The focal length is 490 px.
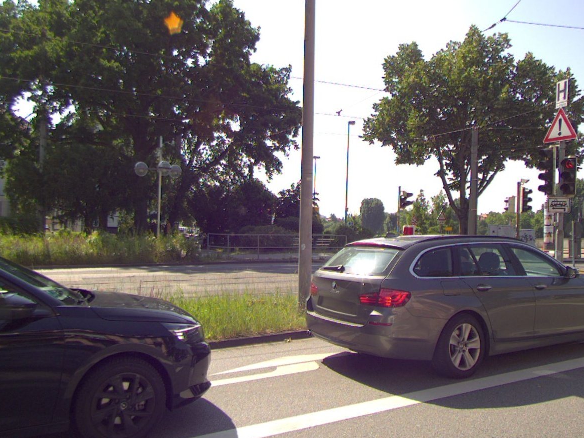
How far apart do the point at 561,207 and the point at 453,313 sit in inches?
299

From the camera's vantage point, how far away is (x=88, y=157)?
24536 millimetres

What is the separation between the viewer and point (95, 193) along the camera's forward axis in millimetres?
23516

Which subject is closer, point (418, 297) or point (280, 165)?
point (418, 297)

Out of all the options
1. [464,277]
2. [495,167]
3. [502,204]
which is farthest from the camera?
[495,167]

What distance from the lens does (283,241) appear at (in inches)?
980

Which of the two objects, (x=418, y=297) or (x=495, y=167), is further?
(x=495, y=167)

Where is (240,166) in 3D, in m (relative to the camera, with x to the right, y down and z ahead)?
(-4.69, -4.65, 45.16)

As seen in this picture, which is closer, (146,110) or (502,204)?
(502,204)

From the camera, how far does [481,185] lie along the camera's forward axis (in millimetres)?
33091

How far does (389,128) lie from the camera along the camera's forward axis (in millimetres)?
34114

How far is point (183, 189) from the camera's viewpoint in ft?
149

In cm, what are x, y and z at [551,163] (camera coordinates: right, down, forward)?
(1763, -365, 3359)

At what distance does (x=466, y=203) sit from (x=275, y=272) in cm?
1727

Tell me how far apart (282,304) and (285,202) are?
3382cm

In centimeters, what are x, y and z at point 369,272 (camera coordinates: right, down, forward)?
(81, 54, 518)

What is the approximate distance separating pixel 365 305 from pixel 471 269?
210 centimetres

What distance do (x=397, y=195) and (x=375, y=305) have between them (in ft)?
61.4

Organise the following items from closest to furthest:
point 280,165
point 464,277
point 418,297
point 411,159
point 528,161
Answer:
point 418,297, point 464,277, point 528,161, point 411,159, point 280,165

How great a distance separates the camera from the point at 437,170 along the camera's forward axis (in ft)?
112

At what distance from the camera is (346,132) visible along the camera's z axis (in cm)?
4888

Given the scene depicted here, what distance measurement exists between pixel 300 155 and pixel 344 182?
4121cm

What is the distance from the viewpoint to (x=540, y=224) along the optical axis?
51730 millimetres
